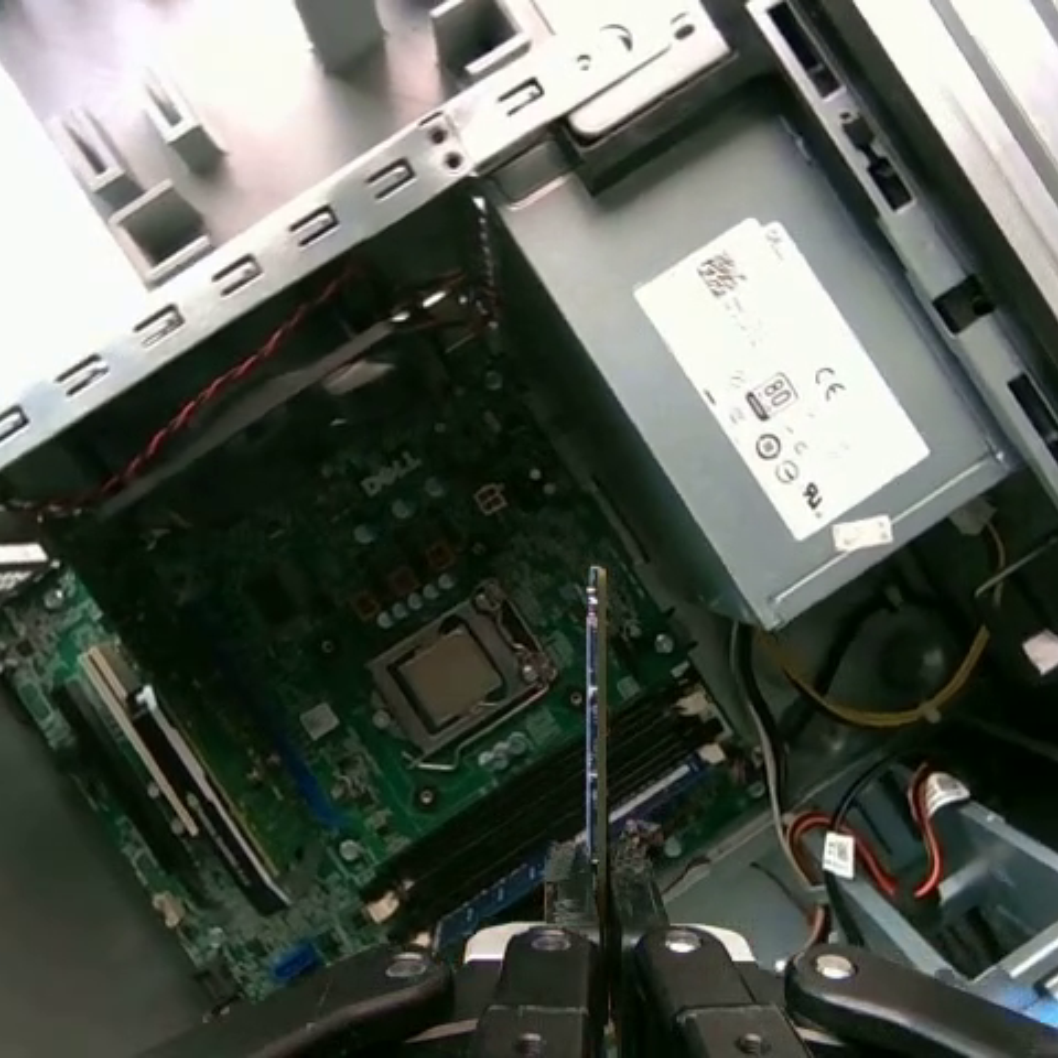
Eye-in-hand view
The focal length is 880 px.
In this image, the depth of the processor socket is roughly 361 mm.
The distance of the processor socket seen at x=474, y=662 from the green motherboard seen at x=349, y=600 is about 58 mm.
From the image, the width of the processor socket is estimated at 65 mm.
